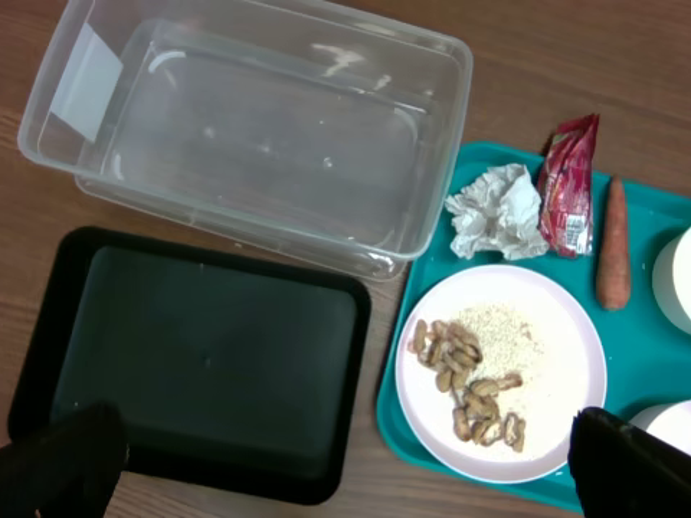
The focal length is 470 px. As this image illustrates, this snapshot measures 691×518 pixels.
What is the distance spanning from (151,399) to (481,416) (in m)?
0.288

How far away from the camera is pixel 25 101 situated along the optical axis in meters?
0.456

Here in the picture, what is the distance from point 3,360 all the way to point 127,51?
0.301 meters

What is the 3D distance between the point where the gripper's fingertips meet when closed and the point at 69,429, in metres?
0.049

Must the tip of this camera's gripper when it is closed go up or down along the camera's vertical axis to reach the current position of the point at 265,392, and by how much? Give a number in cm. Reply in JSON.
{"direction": "down", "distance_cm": 8.5}

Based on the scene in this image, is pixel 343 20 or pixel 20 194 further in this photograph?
pixel 20 194

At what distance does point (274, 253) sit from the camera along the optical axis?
439 millimetres

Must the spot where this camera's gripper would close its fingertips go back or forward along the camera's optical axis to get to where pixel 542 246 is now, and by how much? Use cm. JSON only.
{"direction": "forward", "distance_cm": 28.5}

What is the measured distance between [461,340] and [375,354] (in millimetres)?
78

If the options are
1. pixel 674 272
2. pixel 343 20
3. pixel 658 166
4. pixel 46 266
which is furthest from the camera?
pixel 658 166

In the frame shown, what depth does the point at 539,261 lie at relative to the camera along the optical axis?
44.2 cm

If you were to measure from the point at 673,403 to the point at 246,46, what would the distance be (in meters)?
0.512

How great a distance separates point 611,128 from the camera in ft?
1.550

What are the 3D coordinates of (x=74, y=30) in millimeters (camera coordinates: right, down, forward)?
(-212, -179, 365)

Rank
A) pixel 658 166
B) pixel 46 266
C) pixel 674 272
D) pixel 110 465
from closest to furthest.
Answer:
pixel 110 465
pixel 674 272
pixel 46 266
pixel 658 166

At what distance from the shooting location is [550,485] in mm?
409

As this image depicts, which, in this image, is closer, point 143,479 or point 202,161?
point 143,479

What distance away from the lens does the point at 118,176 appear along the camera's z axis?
43.9 cm

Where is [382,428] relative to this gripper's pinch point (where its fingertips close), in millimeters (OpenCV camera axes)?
(32, 111, 305)

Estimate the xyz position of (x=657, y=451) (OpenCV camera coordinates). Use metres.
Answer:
(0.049, 0.030, 0.072)

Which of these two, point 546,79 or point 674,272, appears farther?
point 546,79

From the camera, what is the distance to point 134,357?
0.417 metres

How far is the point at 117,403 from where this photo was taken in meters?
0.409

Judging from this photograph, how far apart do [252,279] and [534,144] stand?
0.308 meters

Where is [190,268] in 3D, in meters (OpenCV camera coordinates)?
(-0.142, 0.009, 0.432)

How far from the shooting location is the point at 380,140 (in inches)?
17.99

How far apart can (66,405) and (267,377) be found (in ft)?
0.574
